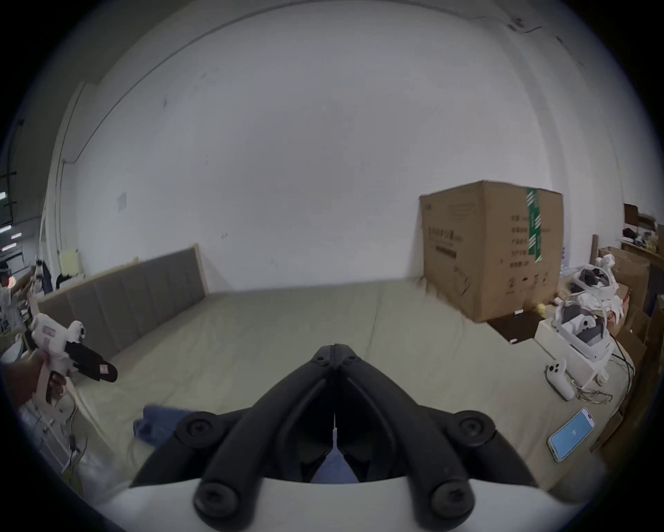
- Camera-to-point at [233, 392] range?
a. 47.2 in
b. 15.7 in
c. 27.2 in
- b
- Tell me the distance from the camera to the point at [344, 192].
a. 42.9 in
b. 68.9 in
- a
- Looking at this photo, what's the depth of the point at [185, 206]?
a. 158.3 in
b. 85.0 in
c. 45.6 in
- c
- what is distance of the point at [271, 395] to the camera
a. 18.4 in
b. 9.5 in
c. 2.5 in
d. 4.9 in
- c
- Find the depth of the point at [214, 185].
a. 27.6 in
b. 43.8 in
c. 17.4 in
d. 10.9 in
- b
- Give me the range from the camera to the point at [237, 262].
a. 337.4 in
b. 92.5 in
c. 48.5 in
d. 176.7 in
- c
